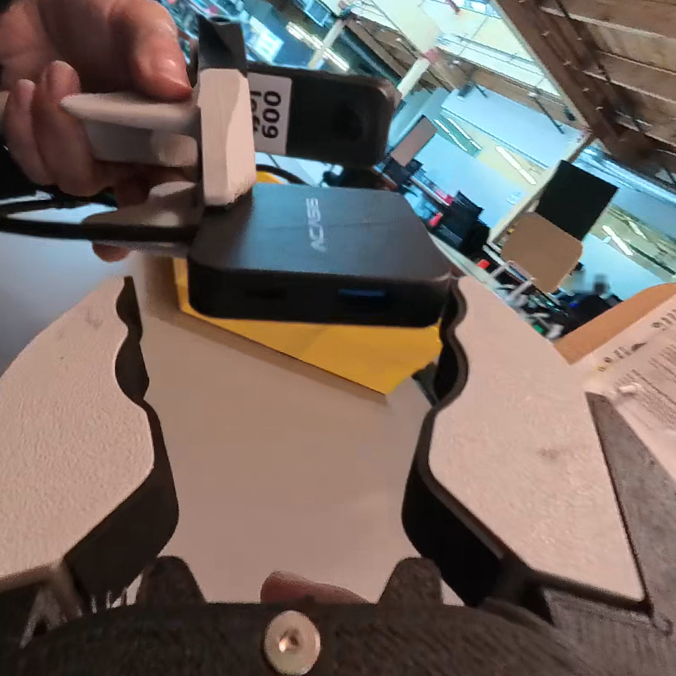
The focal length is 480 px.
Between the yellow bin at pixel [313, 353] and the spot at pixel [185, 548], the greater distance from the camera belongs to the yellow bin at pixel [313, 353].
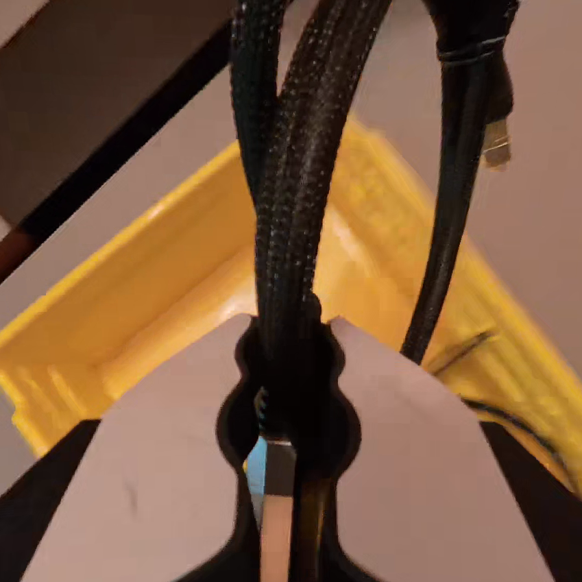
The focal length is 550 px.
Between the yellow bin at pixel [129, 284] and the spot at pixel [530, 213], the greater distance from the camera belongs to the spot at pixel [530, 213].
